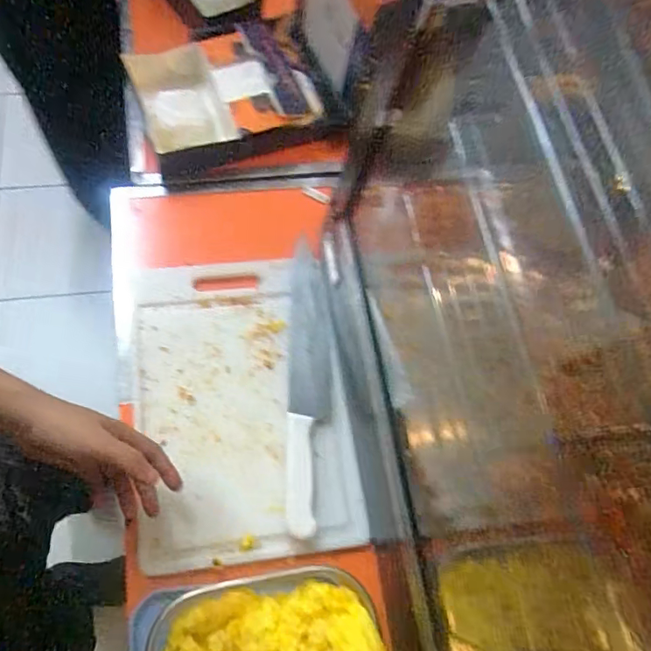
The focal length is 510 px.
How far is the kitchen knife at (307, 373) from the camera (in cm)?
59.7
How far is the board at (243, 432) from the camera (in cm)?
59.8
